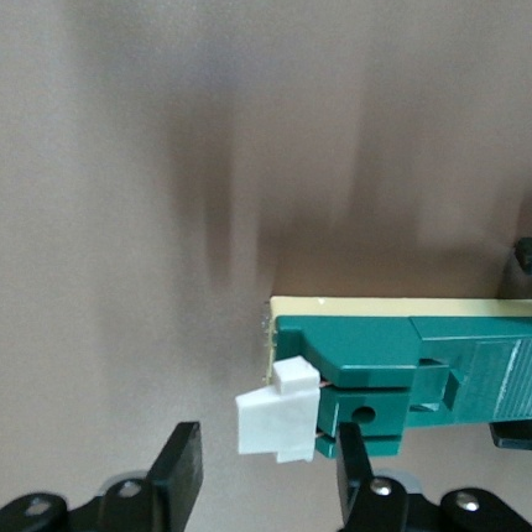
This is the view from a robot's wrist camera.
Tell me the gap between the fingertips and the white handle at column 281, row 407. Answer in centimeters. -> The fingertips are 2 centimeters from the white handle at column 281, row 407.
